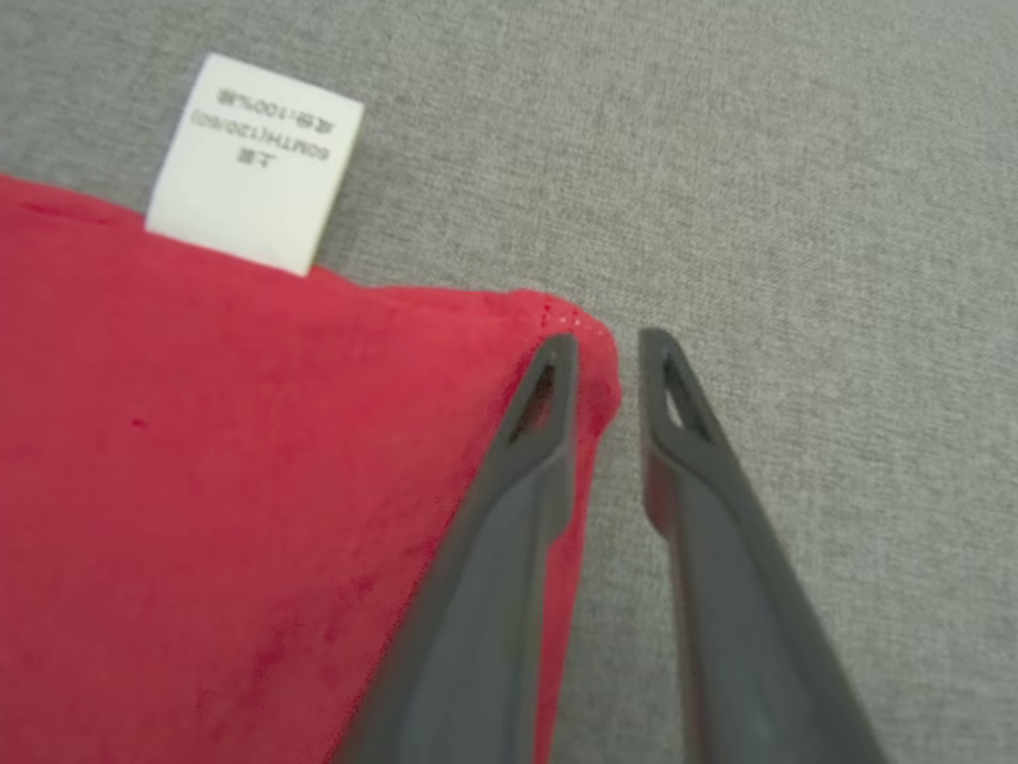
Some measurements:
The real-world width of the white care label at (261, 145) is close to 0.027 m.
The camera sees the white care label at (261, 145) at a depth of 0.105 m.
Between the grey cushion at (1014, 284) and the garment at (125, 441), the one that comes first in depth is the garment.
